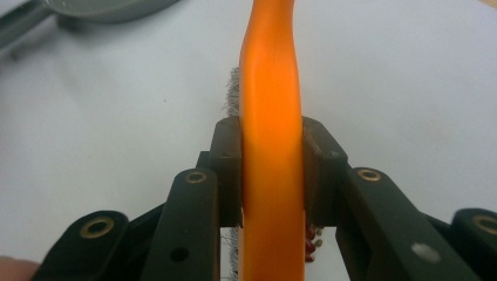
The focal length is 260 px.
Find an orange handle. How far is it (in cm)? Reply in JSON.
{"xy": [271, 234], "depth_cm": 8.5}
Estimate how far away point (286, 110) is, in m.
0.082
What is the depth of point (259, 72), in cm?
7.8
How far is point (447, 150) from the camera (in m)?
0.193
